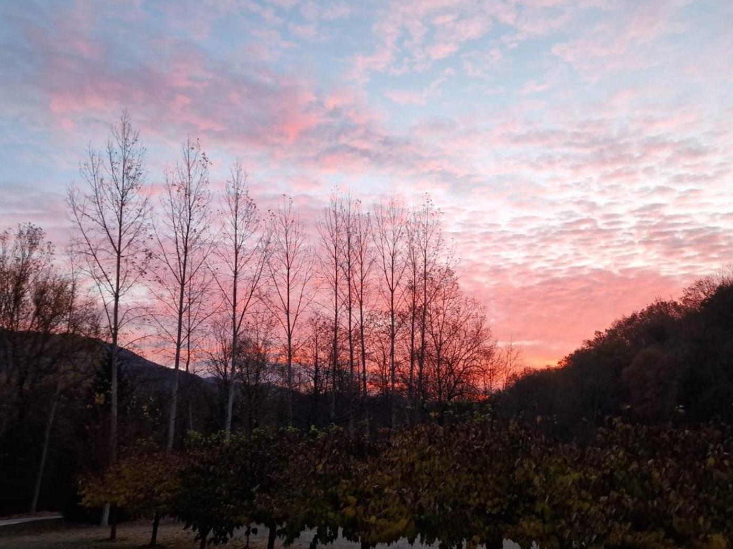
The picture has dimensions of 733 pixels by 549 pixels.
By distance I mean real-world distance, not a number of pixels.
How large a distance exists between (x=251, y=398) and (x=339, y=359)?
7.92 meters

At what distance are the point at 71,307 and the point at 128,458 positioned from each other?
22.4 m

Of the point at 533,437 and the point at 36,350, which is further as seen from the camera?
the point at 36,350

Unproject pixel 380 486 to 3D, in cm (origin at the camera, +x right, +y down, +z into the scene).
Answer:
(19, 296, 931)

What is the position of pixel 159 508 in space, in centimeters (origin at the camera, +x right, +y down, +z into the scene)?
(-453, 514, 1442)

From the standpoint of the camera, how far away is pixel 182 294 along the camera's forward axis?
2494cm

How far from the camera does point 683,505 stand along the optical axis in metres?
6.18

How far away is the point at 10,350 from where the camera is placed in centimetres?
3635

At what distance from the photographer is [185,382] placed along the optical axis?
126 ft

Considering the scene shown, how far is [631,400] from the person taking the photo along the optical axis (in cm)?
5164

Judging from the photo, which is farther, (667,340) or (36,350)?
(667,340)

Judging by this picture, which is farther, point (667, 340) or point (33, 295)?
point (667, 340)

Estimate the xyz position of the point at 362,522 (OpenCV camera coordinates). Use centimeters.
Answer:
(-6, 343, 919)

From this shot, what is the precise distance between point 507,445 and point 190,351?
768 inches

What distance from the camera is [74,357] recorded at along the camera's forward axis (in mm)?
37057

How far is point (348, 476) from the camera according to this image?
33.6 feet

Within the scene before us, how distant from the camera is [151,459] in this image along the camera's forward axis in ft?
54.6

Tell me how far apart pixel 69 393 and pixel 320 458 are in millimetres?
31301

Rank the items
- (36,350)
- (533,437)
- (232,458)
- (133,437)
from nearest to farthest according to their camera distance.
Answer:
(533,437) → (232,458) → (133,437) → (36,350)

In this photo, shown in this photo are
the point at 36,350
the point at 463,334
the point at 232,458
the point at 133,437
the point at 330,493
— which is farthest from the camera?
the point at 36,350

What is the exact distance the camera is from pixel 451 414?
44.7 ft

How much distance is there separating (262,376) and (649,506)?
35.7 meters

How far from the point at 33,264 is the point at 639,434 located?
36.6 meters
